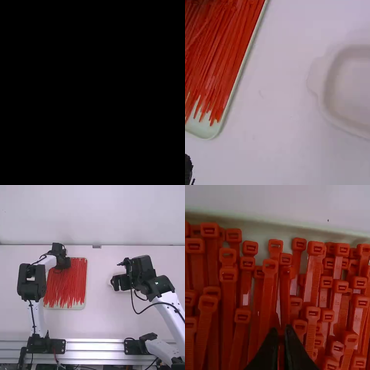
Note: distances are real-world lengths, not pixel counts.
Q: How far would I have to move to get from pixel (226, 164) to pixel (274, 42) in a straight line?
A: 10 inches
Q: Quick check: how far is pixel (222, 12) from pixel (285, 104)?
A: 10 inches
Q: From the camera's point of view, which is nearer: pixel (285, 104) or pixel (222, 12)?
A: pixel (285, 104)
Q: Depth difference? pixel (274, 42) vs. pixel (331, 112).
A: 3 inches
Q: Camera distance of pixel (226, 164)?
A: 14 inches
Q: closer one? pixel (353, 135) / pixel (246, 99)
A: pixel (353, 135)
